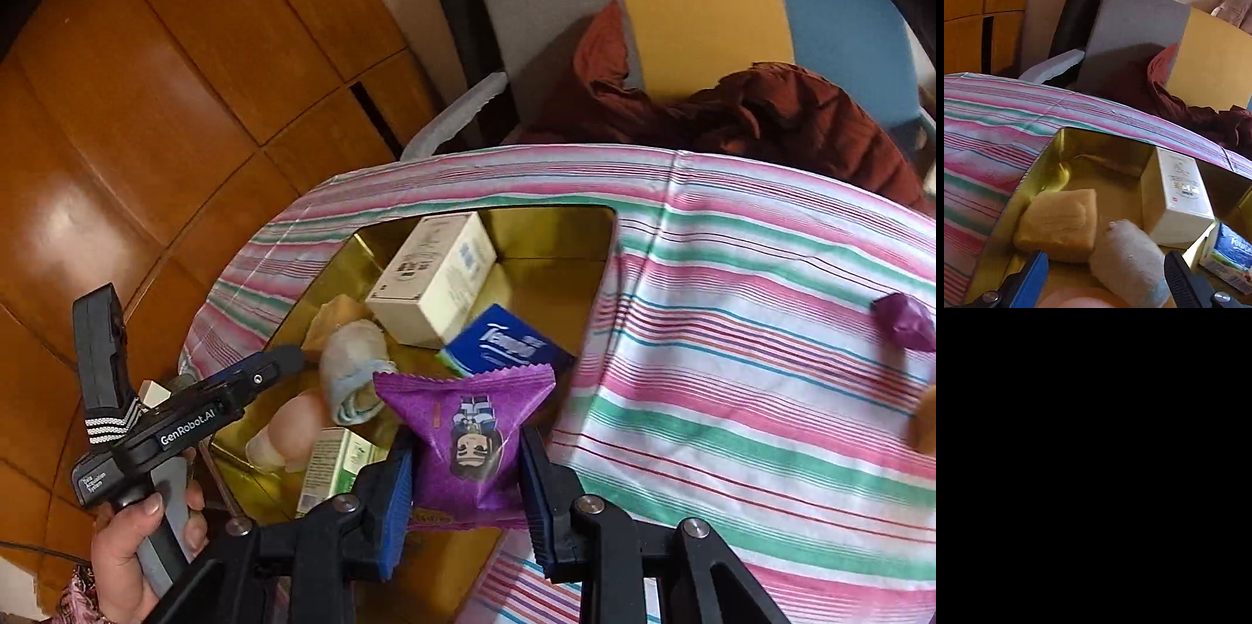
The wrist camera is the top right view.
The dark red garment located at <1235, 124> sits 0.550 meters from the camera.
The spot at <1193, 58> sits 0.796 meters from the camera.
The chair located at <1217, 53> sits 0.759 meters from the camera.
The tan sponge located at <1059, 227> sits 0.163 meters from the camera.
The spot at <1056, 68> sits 0.677 meters from the camera.
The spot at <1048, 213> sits 0.173 meters from the camera.
